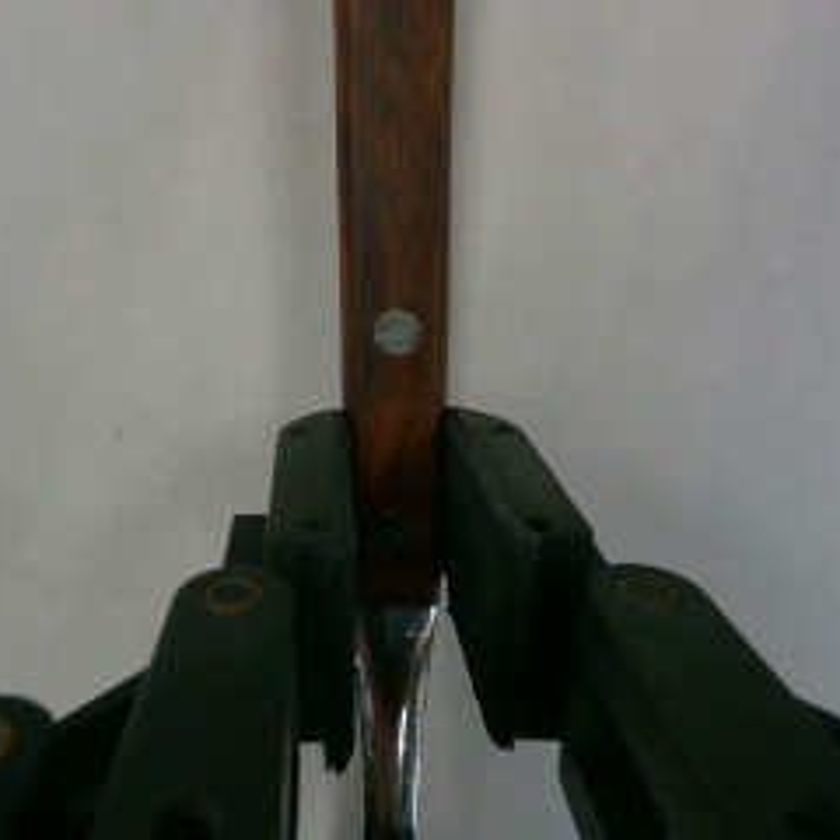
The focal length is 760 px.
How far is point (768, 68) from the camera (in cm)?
11.7
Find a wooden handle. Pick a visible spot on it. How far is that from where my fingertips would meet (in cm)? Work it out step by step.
Where the fingertips would meet: pixel (396, 471), depth: about 11.4 cm
Wooden handle: pixel (400, 533), depth: about 9.0 cm
Forward = object depth - fingertip depth = 9.0 - 11.4 = -2.4 cm
Right of the fingertips: about -0.1 cm
Down from the fingertips: about 0.6 cm
Straight-line distance = sqrt(forward^2 + right^2 + down^2) = sqrt((-2.4)^2 + (-0.1)^2 + 0.6^2) = 2.5 cm
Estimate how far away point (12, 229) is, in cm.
11.7
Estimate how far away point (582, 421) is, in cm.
11.7
